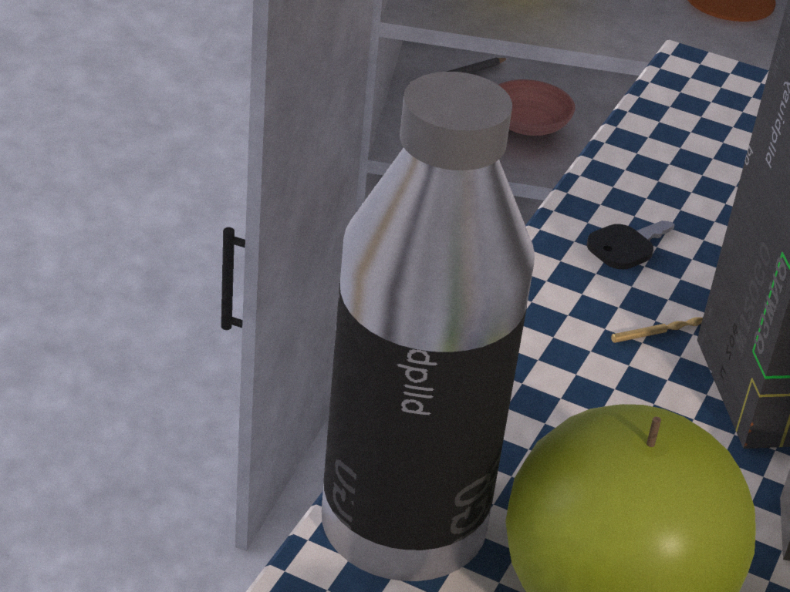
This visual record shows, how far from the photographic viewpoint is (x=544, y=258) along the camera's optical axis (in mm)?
668

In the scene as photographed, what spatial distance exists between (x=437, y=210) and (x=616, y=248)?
23.9 centimetres

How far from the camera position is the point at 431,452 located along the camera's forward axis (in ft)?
1.61

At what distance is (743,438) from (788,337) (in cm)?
5.0

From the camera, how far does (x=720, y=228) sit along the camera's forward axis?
2.282 ft

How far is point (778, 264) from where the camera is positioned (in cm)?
55.3

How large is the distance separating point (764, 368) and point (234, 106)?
6.475ft

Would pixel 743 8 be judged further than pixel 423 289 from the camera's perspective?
Yes

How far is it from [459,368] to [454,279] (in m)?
0.03

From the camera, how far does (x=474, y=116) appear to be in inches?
17.27

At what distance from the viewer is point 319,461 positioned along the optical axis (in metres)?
1.90

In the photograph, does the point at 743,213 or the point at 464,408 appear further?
the point at 743,213

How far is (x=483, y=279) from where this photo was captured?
17.91 inches

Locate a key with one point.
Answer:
[626, 243]

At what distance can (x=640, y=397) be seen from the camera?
0.61 metres

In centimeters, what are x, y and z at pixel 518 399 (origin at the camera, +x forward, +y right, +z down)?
(60.0, 4.6, 3.8)

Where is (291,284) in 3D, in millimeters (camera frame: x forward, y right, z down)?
(1650, -106, -11)

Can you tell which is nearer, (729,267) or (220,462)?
(729,267)
